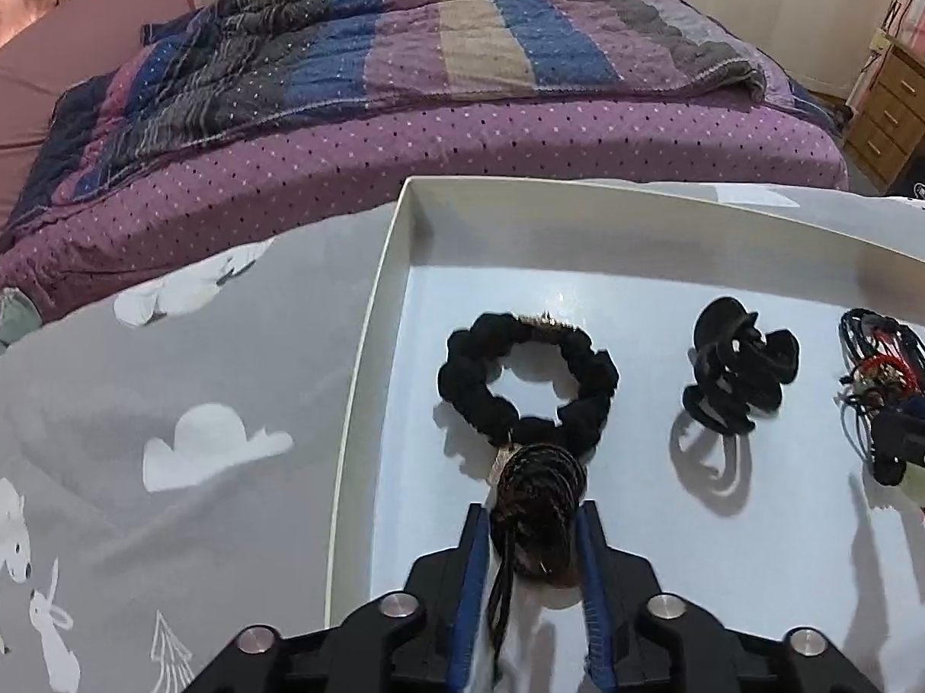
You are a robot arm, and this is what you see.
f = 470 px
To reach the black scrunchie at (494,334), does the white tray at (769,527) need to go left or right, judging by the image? left
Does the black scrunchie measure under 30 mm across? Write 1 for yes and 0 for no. 0
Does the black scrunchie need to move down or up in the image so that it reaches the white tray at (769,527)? down
